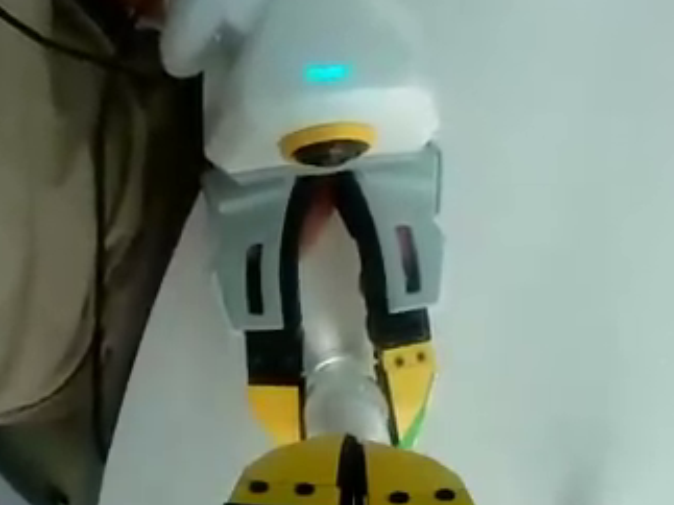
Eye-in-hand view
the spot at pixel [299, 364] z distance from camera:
0.17 meters
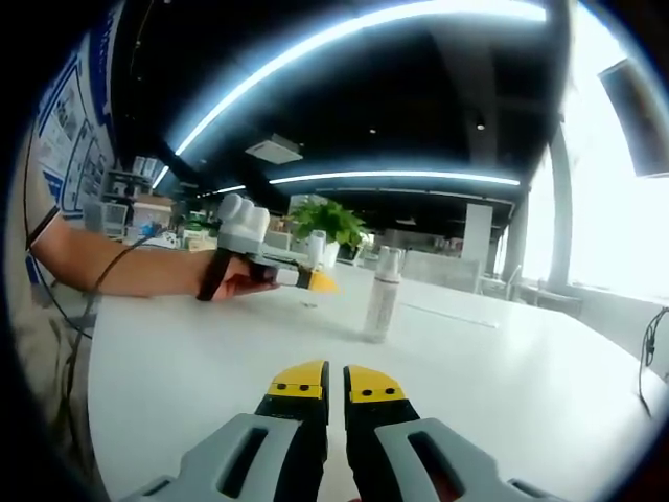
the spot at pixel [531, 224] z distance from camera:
2.99 meters
